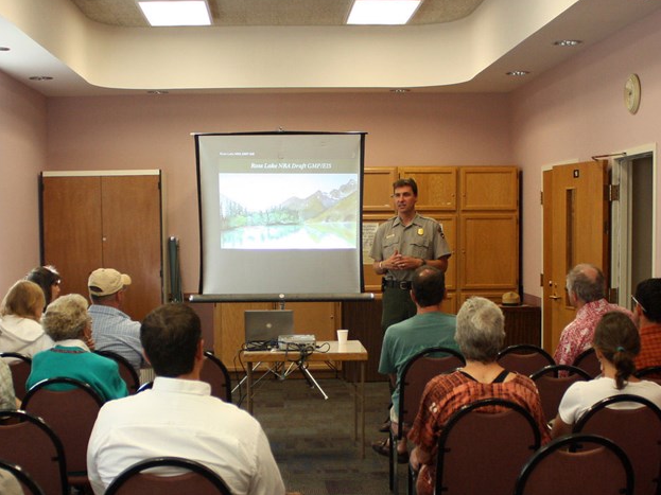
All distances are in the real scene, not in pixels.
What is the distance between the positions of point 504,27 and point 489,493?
5329 mm

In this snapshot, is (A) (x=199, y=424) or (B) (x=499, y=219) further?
(B) (x=499, y=219)

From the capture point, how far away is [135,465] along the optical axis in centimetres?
248

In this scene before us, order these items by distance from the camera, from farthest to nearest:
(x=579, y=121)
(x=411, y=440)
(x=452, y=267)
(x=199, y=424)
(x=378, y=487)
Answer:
(x=452, y=267) > (x=579, y=121) > (x=378, y=487) > (x=411, y=440) > (x=199, y=424)

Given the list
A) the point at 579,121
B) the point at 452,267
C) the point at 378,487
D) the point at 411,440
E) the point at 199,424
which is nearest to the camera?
the point at 199,424

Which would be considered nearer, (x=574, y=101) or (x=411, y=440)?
(x=411, y=440)

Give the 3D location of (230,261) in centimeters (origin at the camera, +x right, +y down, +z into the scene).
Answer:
(-87, 12, 828)

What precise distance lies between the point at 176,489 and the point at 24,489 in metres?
0.76

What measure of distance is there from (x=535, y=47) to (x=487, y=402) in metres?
5.02

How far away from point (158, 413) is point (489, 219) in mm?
7673

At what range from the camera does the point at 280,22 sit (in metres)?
9.33

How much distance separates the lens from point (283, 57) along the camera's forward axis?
31.4 feet

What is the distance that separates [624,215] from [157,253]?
456 centimetres

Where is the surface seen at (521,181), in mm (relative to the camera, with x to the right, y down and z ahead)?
(1974, -669, 10065)

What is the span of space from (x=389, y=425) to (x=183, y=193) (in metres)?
5.40

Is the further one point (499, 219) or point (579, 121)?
point (499, 219)

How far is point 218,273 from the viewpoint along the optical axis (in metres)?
8.27

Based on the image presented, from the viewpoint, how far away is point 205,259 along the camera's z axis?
27.2ft

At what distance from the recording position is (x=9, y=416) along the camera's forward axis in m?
3.28

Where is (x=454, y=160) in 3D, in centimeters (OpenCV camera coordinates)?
(132, -92, 1036)

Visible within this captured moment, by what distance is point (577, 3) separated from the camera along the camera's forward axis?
20.4 ft

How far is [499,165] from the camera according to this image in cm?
1025

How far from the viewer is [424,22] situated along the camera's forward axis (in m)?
9.40
